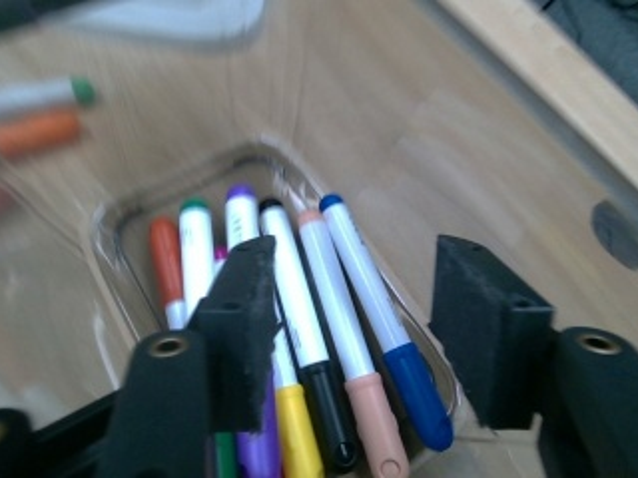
Compared with the spot at (298, 28), is the spot at (355, 317) closer to the camera? Return a boolean.
=> True
How far back from the lens is the spot at (178, 271), in cm?
=> 20.5 centimetres.
How far is the spot at (212, 208) from me, looking through this camera, in cm?
=> 24.4 centimetres.
Are the camera and the spot at (621, 80) separated by more than 200 centimetres? Return a boolean.
=> False
Which is more close to camera, the spot at (429, 341) or the spot at (383, 32)?
=> The spot at (429, 341).
